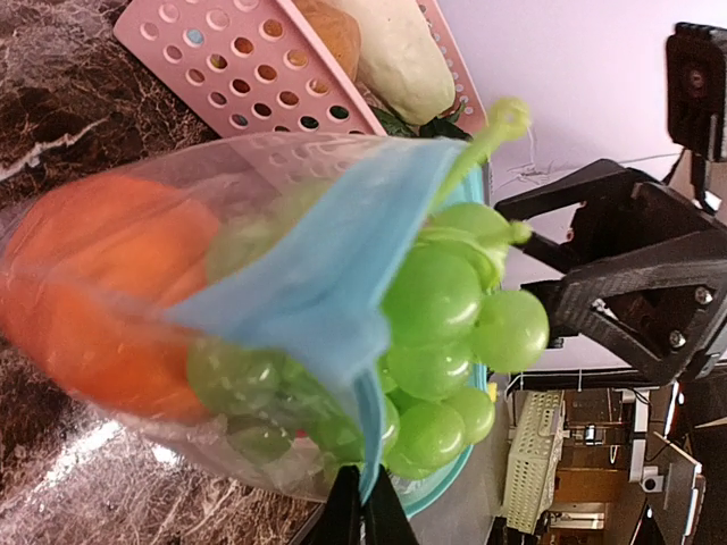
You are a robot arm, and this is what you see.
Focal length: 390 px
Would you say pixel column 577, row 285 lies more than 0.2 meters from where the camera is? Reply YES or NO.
NO
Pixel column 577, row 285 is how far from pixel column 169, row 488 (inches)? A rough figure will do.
7 inches
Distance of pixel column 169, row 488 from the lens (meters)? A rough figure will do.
0.14 meters
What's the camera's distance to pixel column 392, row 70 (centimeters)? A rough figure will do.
24 centimeters
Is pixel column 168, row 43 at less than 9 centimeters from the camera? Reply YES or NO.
NO
